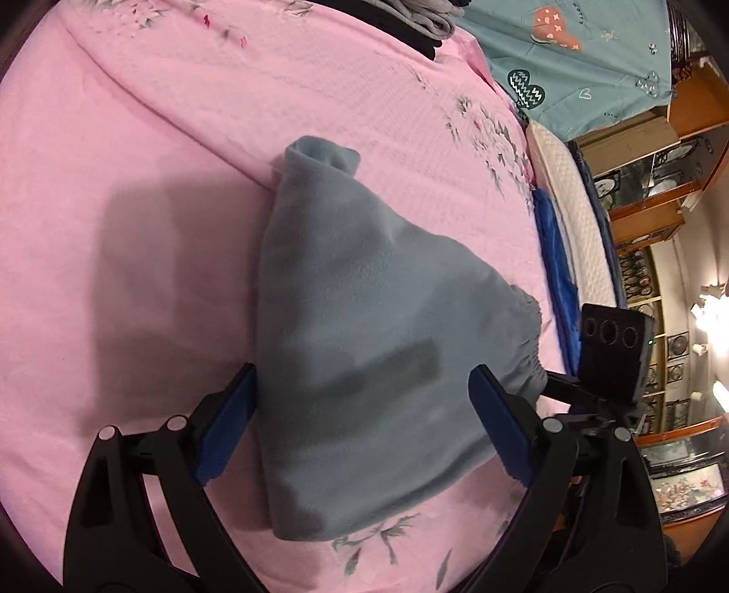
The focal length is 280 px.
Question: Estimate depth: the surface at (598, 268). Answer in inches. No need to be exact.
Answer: Depth: 21 in.

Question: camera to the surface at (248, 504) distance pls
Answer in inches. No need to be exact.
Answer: It's roughly 4 in from the lens.

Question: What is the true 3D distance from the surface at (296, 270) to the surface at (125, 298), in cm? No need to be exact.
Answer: Straight line: 8 cm.

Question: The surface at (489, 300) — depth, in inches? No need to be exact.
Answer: It's about 7 in away.

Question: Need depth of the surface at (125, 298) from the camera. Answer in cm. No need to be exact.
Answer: Roughly 8 cm from the viewpoint.

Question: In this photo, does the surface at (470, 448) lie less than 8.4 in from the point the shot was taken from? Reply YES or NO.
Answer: YES

